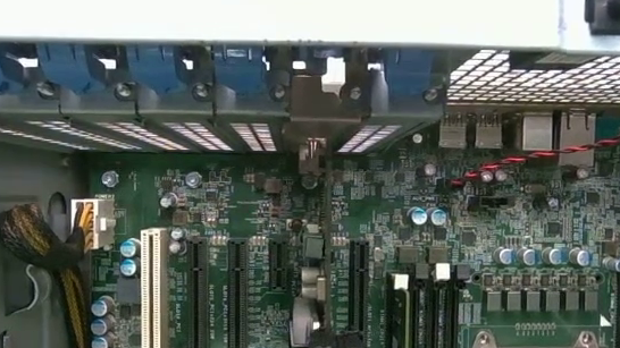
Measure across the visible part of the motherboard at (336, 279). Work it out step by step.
True size ≈ 27.5 cm
Endpoints: (92, 274), (616, 285)
Size in the image = √((616 - 92)² + (285 - 274)²) = 524 px
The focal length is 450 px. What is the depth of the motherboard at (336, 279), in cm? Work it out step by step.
Depth = focal length × true size / size in the image = 450 × 27.5 / 524 = 23.6 cm
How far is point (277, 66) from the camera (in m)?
0.118
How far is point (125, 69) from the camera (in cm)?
11.5
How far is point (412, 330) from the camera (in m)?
0.230
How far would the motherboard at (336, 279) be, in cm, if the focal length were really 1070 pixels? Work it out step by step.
Depth = focal length × true size / size in the image = 1070 × 27.5 / 524 = 56.2 cm
